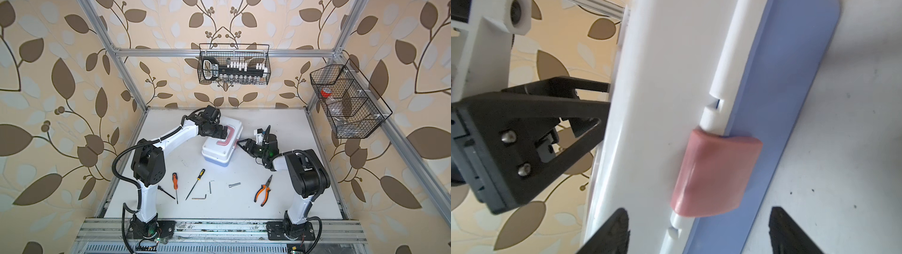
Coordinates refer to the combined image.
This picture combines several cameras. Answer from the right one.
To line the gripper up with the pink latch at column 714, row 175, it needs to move 0.011 metres to the right.
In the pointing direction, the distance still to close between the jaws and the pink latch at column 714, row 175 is 0.028 metres.
